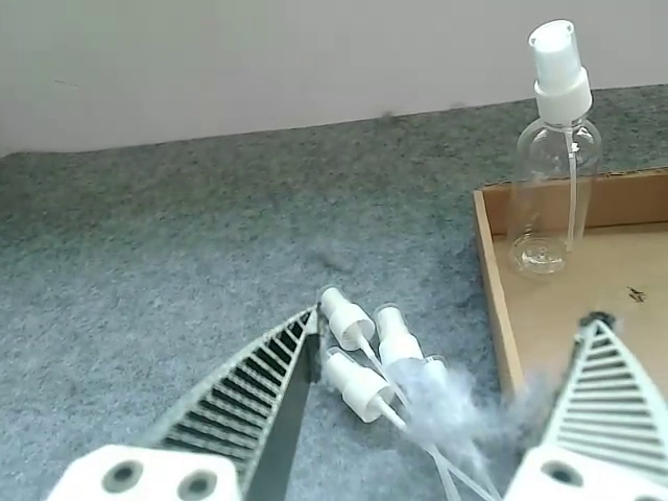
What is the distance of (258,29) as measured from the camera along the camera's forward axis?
1.311 feet

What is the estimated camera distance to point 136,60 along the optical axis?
16.92 inches

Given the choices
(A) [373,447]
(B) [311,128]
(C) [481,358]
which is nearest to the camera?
(A) [373,447]

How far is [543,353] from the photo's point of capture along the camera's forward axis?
9.83 inches

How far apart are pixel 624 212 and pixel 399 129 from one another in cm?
19.8

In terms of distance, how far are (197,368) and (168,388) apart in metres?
0.02

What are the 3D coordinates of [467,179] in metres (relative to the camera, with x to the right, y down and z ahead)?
(0.102, -0.054, 0.360)

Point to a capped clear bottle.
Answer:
(552, 157)

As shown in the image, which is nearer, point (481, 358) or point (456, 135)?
point (481, 358)

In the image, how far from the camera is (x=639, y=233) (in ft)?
0.96

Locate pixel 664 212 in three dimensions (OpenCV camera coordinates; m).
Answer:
(0.202, -0.023, 0.288)

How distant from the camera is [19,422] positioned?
0.28 metres

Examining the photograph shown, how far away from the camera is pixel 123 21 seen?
0.41 metres

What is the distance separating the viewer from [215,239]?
0.37m

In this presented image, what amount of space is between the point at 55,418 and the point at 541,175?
0.31 metres

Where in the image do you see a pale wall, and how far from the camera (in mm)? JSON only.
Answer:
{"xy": [262, 63], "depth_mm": 420}

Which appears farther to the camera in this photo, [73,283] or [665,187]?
[73,283]

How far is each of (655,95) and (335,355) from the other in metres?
0.35

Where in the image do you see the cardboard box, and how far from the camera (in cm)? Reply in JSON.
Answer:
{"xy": [496, 293], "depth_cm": 23.5}

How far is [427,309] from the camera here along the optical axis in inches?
11.17
